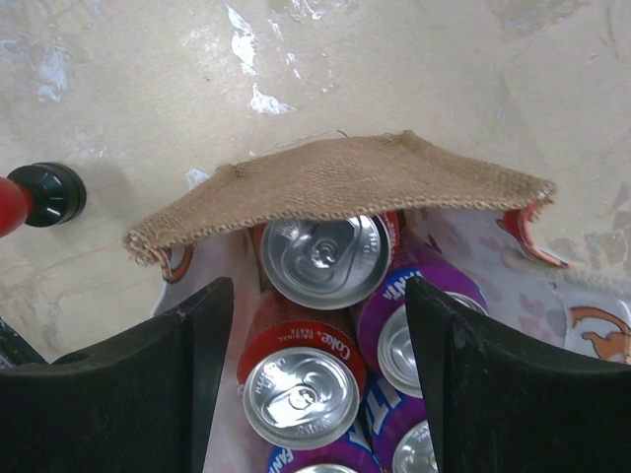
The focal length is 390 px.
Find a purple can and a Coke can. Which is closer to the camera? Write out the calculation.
Purple can: at (349, 452), depth ≈ 19.9 cm
Coke can: at (325, 265), depth ≈ 16.3 cm
Comparison: 16.3 < 19.9
Answer: Coke can
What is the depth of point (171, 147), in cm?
25.8
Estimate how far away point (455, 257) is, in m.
0.218
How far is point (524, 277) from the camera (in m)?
0.170
